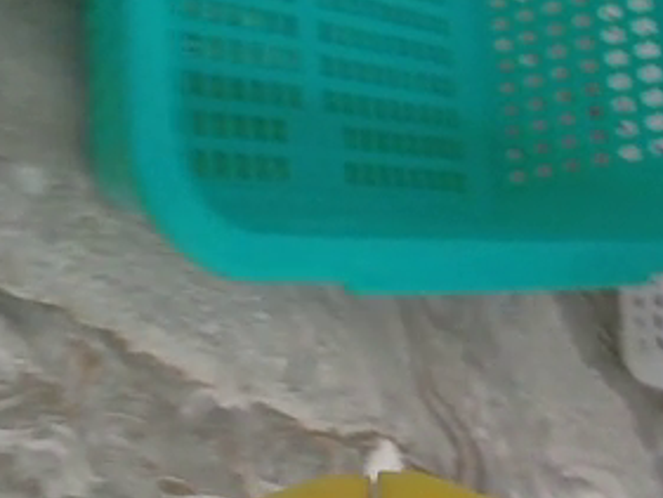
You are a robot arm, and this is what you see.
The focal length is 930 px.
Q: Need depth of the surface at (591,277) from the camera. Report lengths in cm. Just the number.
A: 31.2
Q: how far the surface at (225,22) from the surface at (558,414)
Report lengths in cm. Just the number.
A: 24.2
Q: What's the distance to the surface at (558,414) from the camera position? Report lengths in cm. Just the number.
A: 44.7
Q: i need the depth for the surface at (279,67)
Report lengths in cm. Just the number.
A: 37.0
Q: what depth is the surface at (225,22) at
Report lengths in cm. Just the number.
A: 35.6
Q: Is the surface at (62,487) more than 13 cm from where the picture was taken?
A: yes
